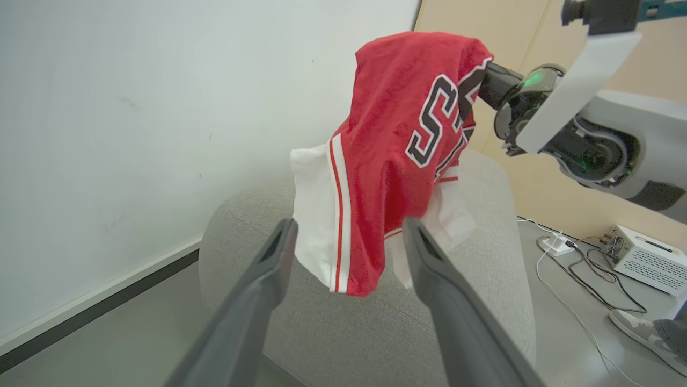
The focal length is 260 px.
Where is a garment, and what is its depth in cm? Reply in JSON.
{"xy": [371, 176], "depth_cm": 22.3}
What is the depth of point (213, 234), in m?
0.46
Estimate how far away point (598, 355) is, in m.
0.84
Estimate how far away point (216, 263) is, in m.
0.45
